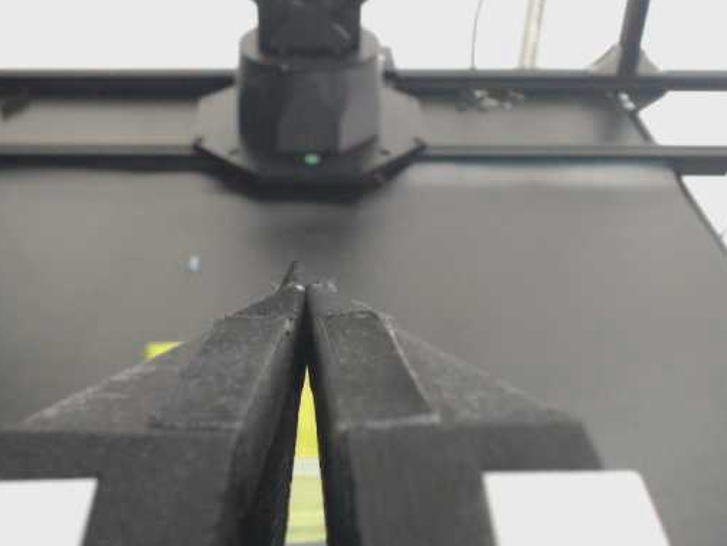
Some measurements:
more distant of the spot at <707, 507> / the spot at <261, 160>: the spot at <261, 160>
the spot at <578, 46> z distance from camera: 43.1 in
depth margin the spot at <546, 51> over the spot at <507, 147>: 11.5 in
